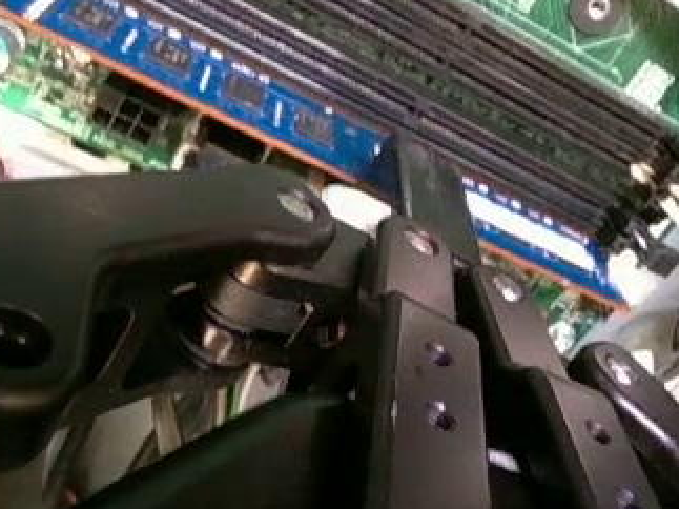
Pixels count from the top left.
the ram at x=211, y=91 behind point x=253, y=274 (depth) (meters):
0.049
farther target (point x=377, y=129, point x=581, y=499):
point x=377, y=129
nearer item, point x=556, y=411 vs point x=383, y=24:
point x=556, y=411
